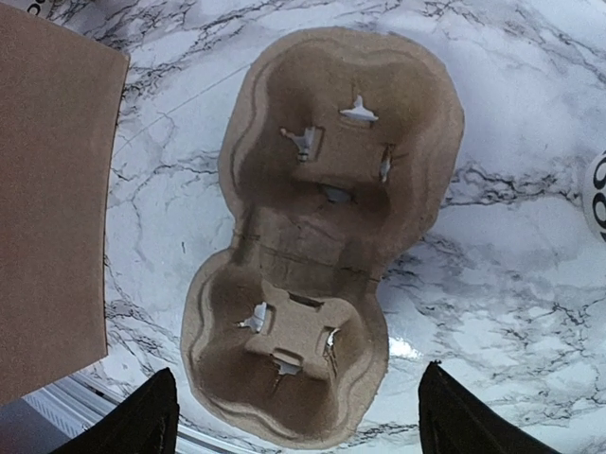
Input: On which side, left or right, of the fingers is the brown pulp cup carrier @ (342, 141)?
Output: The brown pulp cup carrier @ (342, 141) is positioned to the gripper's right.
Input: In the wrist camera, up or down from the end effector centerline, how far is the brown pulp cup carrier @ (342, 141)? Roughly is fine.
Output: The TCP, moving up or down in the tool frame to center on the brown pulp cup carrier @ (342, 141), needs to go 5 centimeters up.
